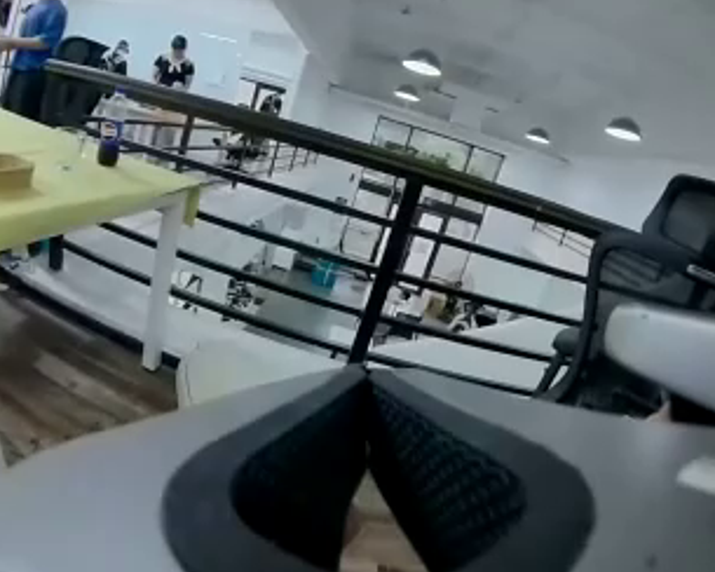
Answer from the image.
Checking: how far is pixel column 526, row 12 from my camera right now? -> roughly 315.3 centimeters
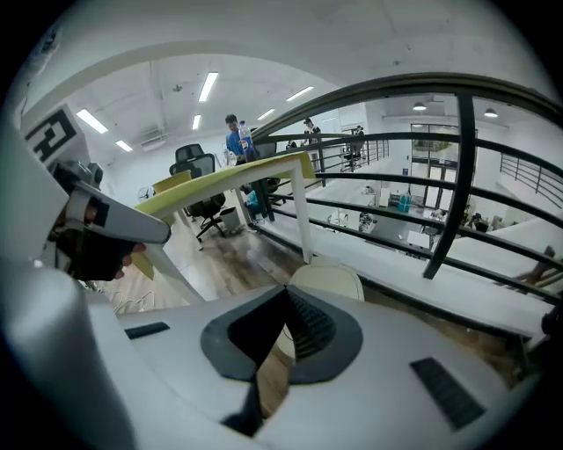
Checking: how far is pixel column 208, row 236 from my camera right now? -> roughly 170.9 centimeters
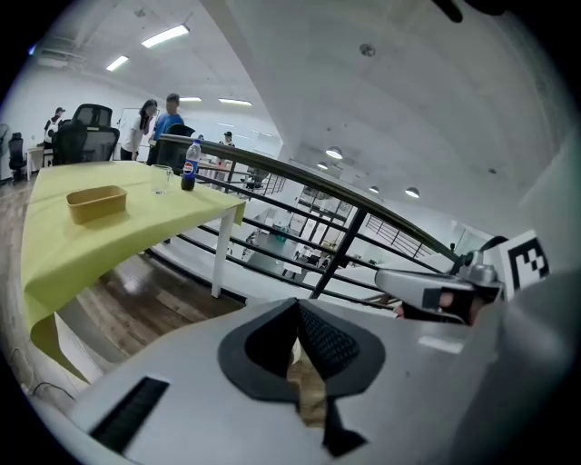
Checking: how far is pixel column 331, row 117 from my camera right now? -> roughly 314.8 centimeters
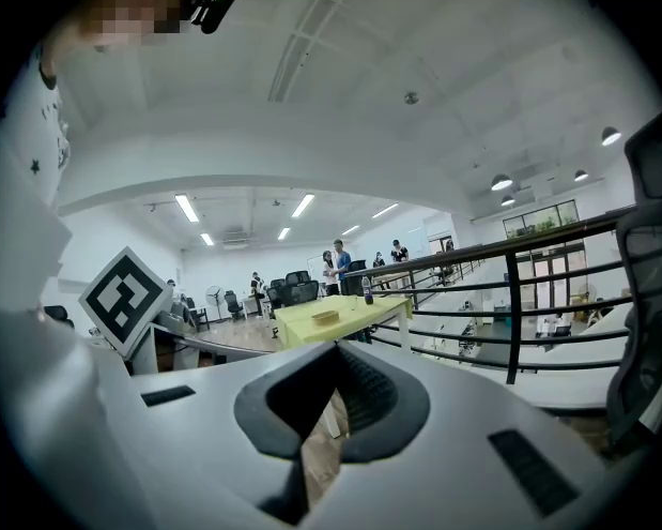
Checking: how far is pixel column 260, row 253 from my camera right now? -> roughly 646.9 centimeters
